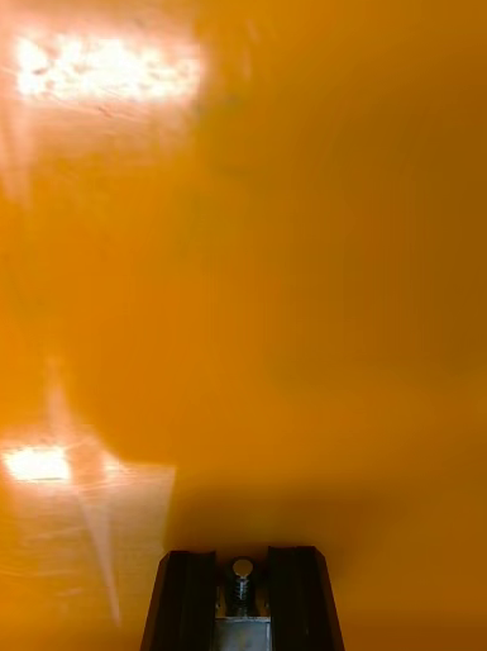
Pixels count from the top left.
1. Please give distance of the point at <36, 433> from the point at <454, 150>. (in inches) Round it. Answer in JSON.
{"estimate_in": 3}
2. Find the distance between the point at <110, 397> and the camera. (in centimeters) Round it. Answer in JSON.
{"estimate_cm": 8}
